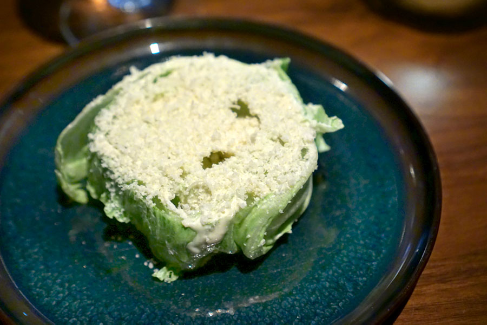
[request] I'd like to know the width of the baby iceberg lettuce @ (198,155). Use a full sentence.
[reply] Width-wise, the baby iceberg lettuce @ (198,155) comes in at 126 millimeters.
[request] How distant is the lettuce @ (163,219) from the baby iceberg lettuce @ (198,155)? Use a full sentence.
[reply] The distance of the baby iceberg lettuce @ (198,155) from the lettuce @ (163,219) is about 35 millimeters.
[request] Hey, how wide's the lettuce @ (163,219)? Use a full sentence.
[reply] Side to side, the width of the lettuce @ (163,219) is about 111 millimeters.
